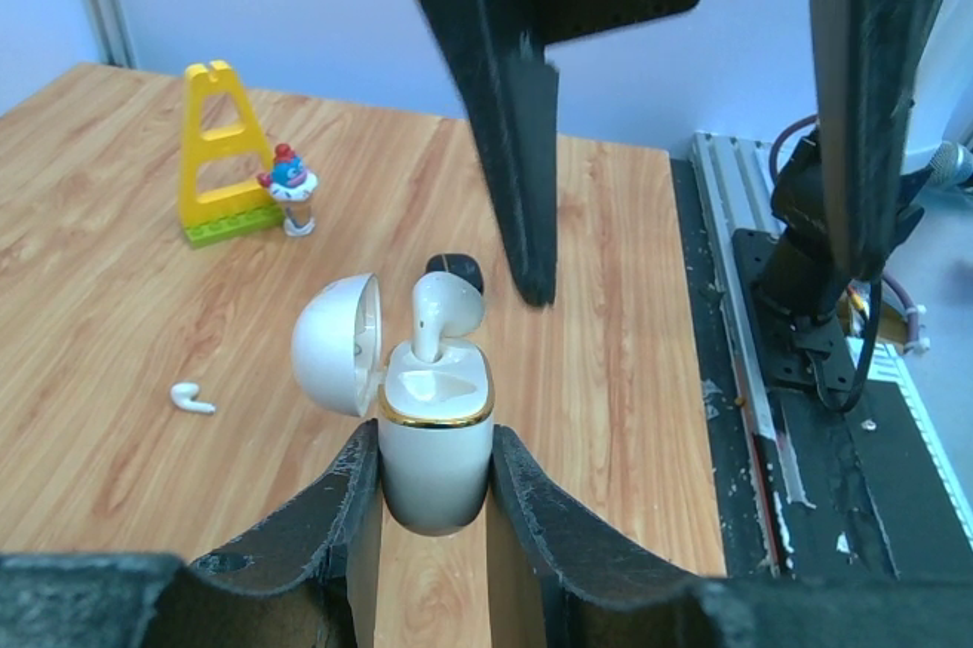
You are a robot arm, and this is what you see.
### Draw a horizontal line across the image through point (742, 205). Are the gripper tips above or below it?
below

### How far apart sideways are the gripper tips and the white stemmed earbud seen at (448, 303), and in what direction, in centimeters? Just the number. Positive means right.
+0.2

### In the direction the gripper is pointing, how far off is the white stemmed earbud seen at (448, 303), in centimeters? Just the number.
2.5

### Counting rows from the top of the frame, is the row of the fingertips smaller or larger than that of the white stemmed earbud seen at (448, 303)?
larger

